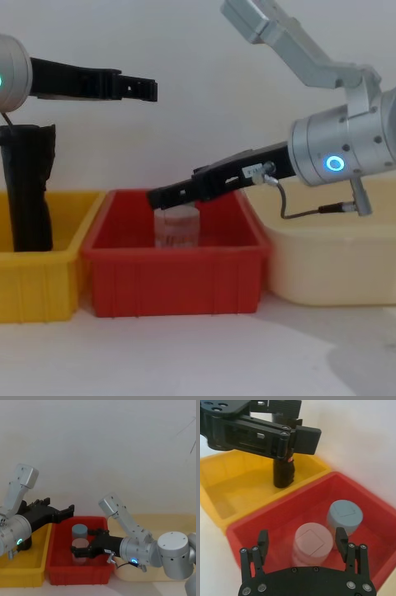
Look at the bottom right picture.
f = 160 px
Depth to the point at 279,444, please. Use centimetres.

10.5 cm

the depth at the point at 324,540 in centimetres?

20.9 cm

which one is more distant the point at 231,549 or the garbage bag at pixel 283,474

the garbage bag at pixel 283,474

Estimate the distance between the camera and the point at 240,432. Use centimetres.

10.2 cm

Estimate how far from the lens the point at 288,563 is. Use centimetres.

26.6 cm

Okay, the point at 395,492 versus the point at 263,491: which one's closer to the camera?

the point at 395,492

need distance the point at 395,492 to the garbage bag at pixel 283,474
Use centimetres.

21.7 cm

